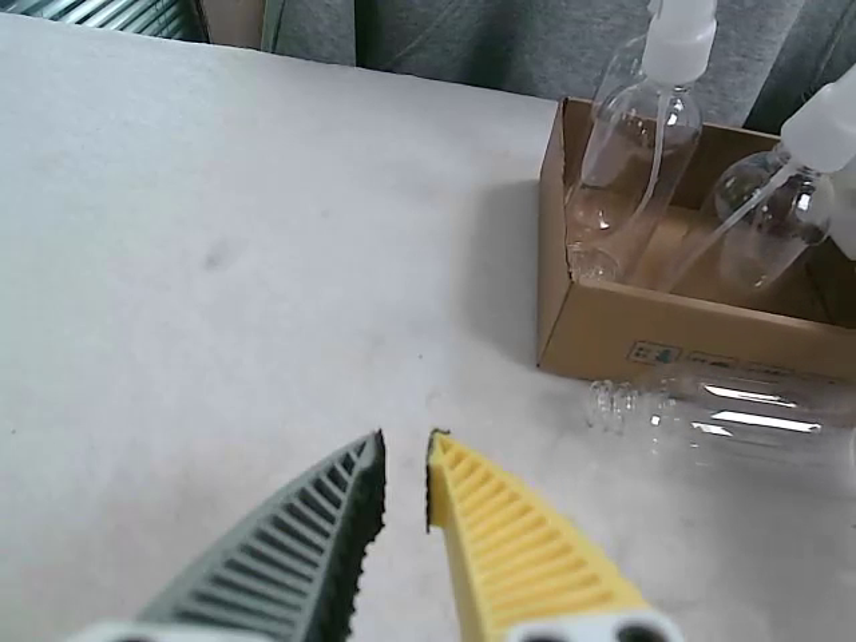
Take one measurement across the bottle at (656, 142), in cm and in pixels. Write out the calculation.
True span ~ 4.0 cm
Edge pixels: (594, 120), (691, 155)
Apparent span = sqrt((691 - 594)**2 + (155 - 120)**2) = 103 px
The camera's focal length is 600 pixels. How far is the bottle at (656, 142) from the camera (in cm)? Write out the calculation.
Depth = focal length * true span / apparent span = 600 * 4.0 / 103 = 23.3 cm
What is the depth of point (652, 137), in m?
0.23
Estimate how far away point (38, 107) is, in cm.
34.6
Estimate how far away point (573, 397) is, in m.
0.25
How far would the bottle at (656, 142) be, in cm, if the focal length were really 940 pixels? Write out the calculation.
Depth = focal length * true span / apparent span = 940 * 4.0 / 103 = 36.5 cm
